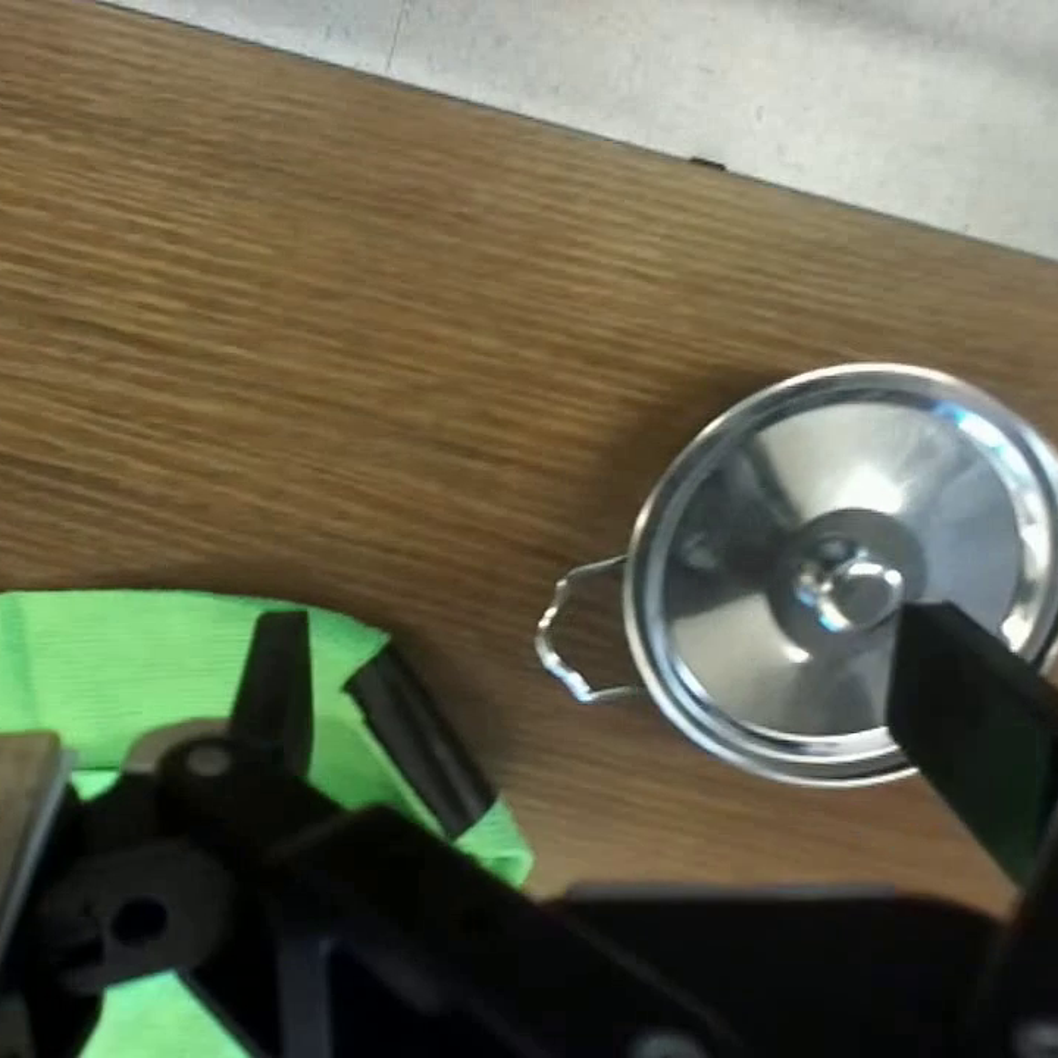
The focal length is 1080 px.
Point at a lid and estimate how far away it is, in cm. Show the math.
Position in the image: (866, 497)
Endpoints: (669, 713), (1022, 421)
Span in pixels = √((1022 - 669)² + (713 - 421)²) = 458 px
Physical span ≈ 10.6 cm
Distance from the camera = focal length · physical span / span in pixels = 1080 · 10.6 / 458 = 25.0 cm
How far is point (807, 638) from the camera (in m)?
0.266
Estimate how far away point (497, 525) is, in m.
0.280
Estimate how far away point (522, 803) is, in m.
0.303
